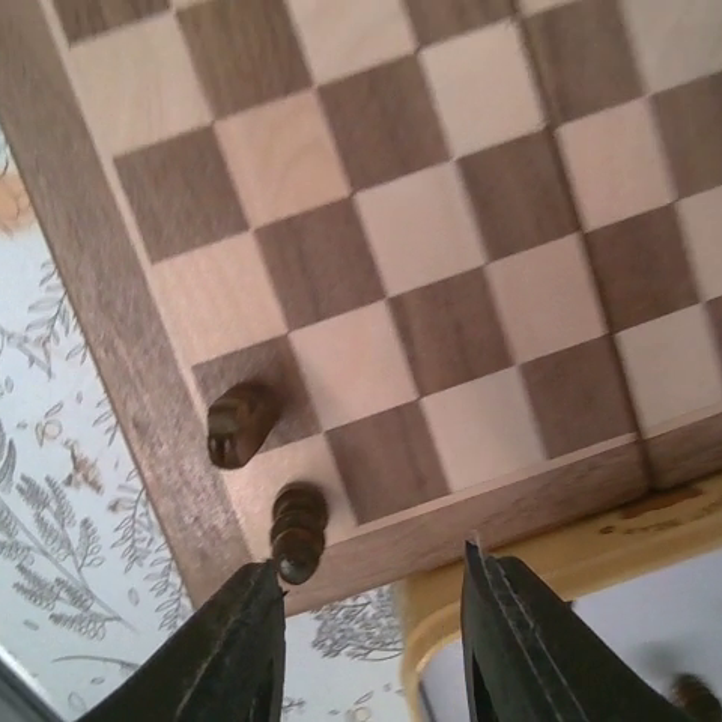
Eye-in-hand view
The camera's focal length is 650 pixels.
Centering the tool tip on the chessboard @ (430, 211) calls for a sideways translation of 11 mm to the right.
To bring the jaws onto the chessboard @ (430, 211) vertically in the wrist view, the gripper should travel 33 mm up.
